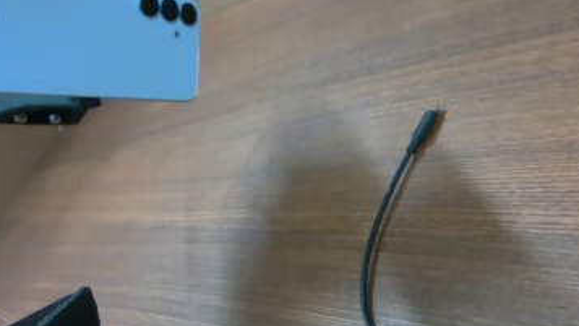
> my fingertips and the phone near <67, 31>: how far apart? Answer in centimetres.
The fingertips are 24.0 cm from the phone near <67, 31>.
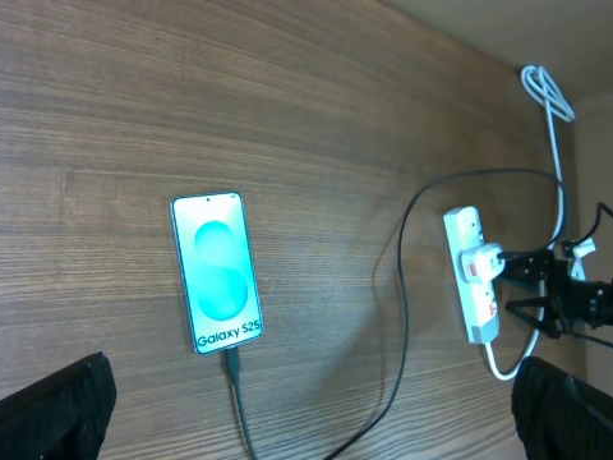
> my fingertips and the phone near <212, 242>: how far apart? Answer in centimetres.
The fingertips are 30.7 cm from the phone near <212, 242>.
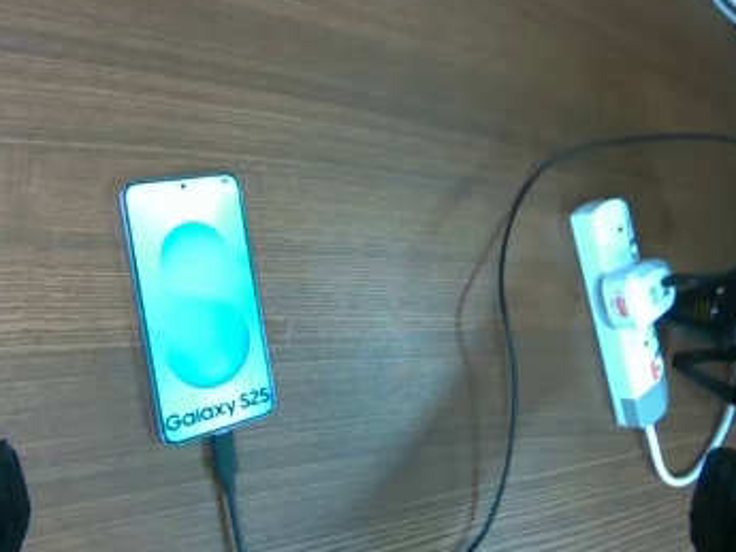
> my fingertips and the phone near <205, 344>: how far apart? Answer in centimetres.
The fingertips are 30.7 cm from the phone near <205, 344>.
